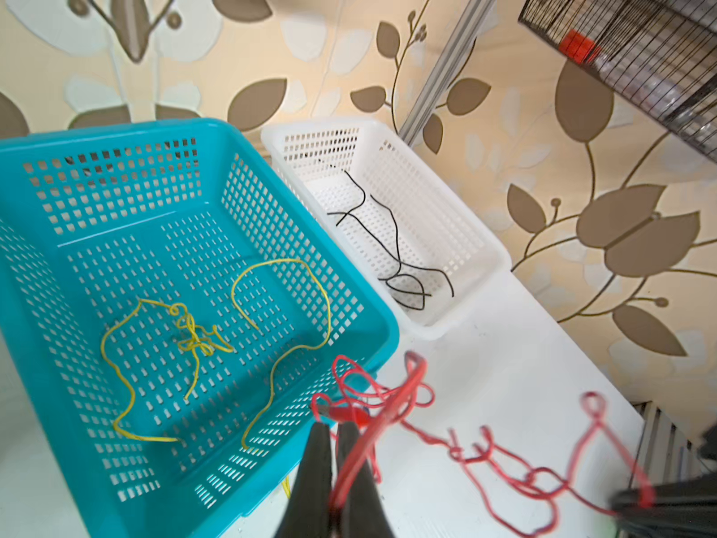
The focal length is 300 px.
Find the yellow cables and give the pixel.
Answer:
(193, 335)

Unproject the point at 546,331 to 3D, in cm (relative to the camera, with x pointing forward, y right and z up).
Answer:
(59.1, 34.8, -10.9)

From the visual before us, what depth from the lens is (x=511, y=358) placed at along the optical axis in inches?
20.22

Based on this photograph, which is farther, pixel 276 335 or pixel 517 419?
pixel 517 419

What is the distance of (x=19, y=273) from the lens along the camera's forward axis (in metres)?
0.210

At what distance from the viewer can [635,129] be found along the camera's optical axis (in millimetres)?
526

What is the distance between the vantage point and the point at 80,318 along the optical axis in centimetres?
27.4

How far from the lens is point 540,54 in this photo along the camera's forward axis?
0.582 m

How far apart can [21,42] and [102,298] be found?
245mm

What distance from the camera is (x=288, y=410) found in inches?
11.32

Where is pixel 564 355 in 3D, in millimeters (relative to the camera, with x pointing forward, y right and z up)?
(575, 370, -146)

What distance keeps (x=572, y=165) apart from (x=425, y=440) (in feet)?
1.781

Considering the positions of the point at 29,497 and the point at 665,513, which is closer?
the point at 665,513

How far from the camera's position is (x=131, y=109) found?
366 mm

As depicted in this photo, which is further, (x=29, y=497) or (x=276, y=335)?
(x=276, y=335)

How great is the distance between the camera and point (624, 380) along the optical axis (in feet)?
2.070

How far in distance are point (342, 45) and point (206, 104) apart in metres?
0.241

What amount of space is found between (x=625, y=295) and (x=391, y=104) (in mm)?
581
